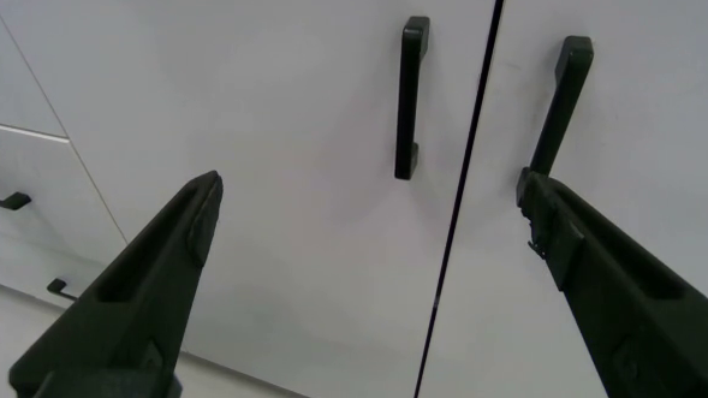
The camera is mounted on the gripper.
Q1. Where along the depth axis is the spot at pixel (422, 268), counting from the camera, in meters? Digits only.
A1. 0.341

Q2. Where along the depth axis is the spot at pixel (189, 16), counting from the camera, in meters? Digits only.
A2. 0.257

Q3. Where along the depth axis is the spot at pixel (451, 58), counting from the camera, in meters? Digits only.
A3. 0.224

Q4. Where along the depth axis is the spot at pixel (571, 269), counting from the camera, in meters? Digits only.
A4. 0.101

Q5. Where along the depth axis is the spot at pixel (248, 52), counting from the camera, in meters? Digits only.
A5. 0.261

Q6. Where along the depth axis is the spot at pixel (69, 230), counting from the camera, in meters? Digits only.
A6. 0.537

